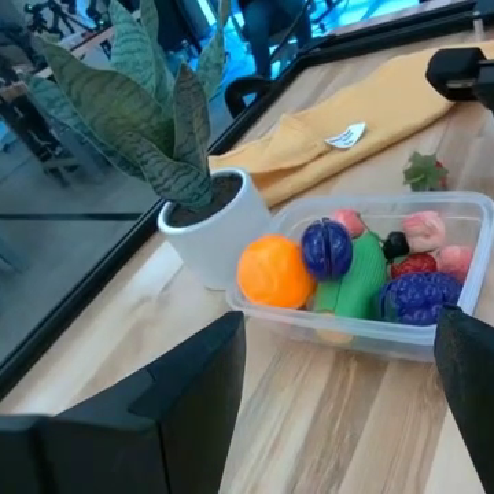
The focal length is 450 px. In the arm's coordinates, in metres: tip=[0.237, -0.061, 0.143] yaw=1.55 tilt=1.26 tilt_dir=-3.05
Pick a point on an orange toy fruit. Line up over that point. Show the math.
Orange toy fruit: pixel (277, 283)
Spot straight below the gripper: below the image
Gap right in the image ≈ -0.061 m
Gap up in the image ≈ 0.145 m
Image right, in the arm's axes = (cos(yaw), sin(yaw)) = (cos(1.55), sin(1.55)) = (0.021, 1.000)
Image up, in the arm's axes = (-sin(yaw), cos(yaw)) = (-1.000, 0.021)
Move = gap right × image right + gap up × image up = -0.061 × (0.021, 1.000) + 0.145 × (-1.000, 0.021) = (-0.146, -0.058) m
Goal = tip + move = (0.237, -0.061) + (-0.146, -0.058) = (0.091, -0.119) m
Length of the move = √((-0.146)² + (-0.058)²) = 0.157 m
Already lined up (within 0.02 m)? 0.157 ≥ 0.02, so no
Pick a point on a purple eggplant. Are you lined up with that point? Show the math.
Purple eggplant: pixel (325, 244)
Spot straight below the gripper: below the image
Gap right in the image ≈ -0.022 m
Gap up in the image ≈ 0.147 m
Image right, in the arm's axes = (cos(yaw), sin(yaw)) = (cos(1.55), sin(1.55)) = (0.021, 1.000)
Image up, in the arm's axes = (-sin(yaw), cos(yaw)) = (-1.000, 0.021)
Move = gap right × image right + gap up × image up = -0.022 × (0.021, 1.000) + 0.147 × (-1.000, 0.021) = (-0.147, -0.019) m
Goal = tip + move = (0.237, -0.061) + (-0.147, -0.019) = (0.090, -0.080) m
Length of the move = √((-0.147)² + (-0.019)²) = 0.148 m
Lined up (within 0.02 m)? 0.148 ≥ 0.02, so no
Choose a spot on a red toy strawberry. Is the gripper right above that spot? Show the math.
Red toy strawberry: pixel (426, 173)
Spot straight below the gripper: below the image
Gap right in the image ≈ 0.061 m
Gap up in the image ≈ 0.272 m
Image right, in the arm's axes = (cos(yaw), sin(yaw)) = (cos(1.55), sin(1.55)) = (0.021, 1.000)
Image up, in the arm's axes = (-sin(yaw), cos(yaw)) = (-1.000, 0.021)
Move = gap right × image right + gap up × image up = 0.061 × (0.021, 1.000) + 0.272 × (-1.000, 0.021) = (-0.271, 0.067) m
Goal = tip + move = (0.237, -0.061) + (-0.271, 0.067) = (-0.034, 0.006) m
Length of the move = √((-0.271)² + 0.067²) = 0.279 m
Lined up (within 0.02 m)? 0.279 ≥ 0.02, so no
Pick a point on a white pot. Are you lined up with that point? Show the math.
White pot: pixel (210, 242)
Spot straight below the gripper: below the image
Gap right in the image ≈ -0.129 m
Gap up in the image ≈ 0.229 m
Image right, in the arm's axes = (cos(yaw), sin(yaw)) = (cos(1.55), sin(1.55)) = (0.021, 1.000)
Image up, in the arm's axes = (-sin(yaw), cos(yaw)) = (-1.000, 0.021)
Move = gap right × image right + gap up × image up = -0.129 × (0.021, 1.000) + 0.229 × (-1.000, 0.021) = (-0.232, -0.124) m
Goal = tip + move = (0.237, -0.061) + (-0.232, -0.124) = (0.005, -0.185) m
Length of the move = √((-0.232)² + (-0.124)²) = 0.263 m
Lined up (within 0.02 m)? 0.263 ≥ 0.02, so no
